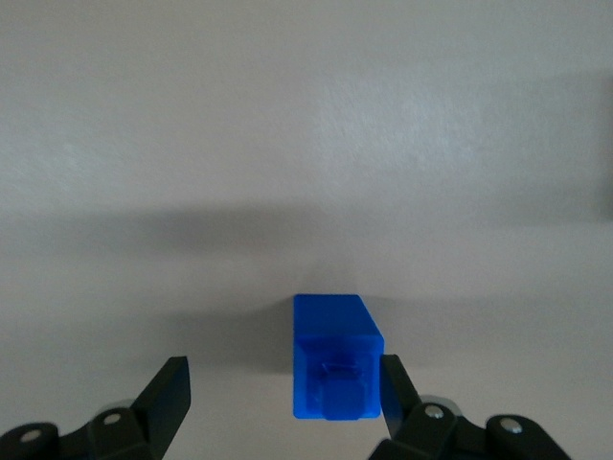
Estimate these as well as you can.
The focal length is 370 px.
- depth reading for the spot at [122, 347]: 25.1 cm
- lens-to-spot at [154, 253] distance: 24.2 cm
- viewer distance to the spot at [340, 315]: 20.6 cm
